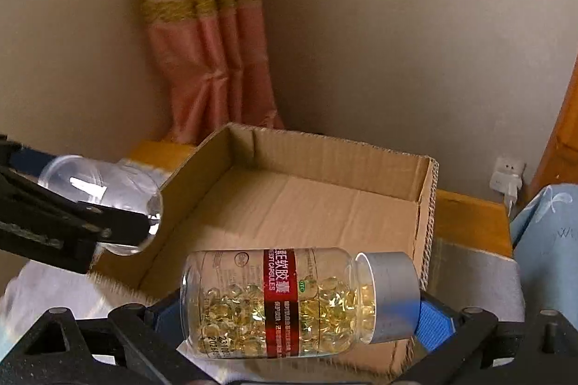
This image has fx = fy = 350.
In terms of distance to the camera, which is greater: the pill bottle near (x=273, y=301) or the cardboard box near (x=250, y=188)? Answer in JSON. -> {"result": "cardboard box"}
Does the pill bottle near (x=273, y=301) fit in 0.9in of space side to side? Answer in JSON. -> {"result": false}
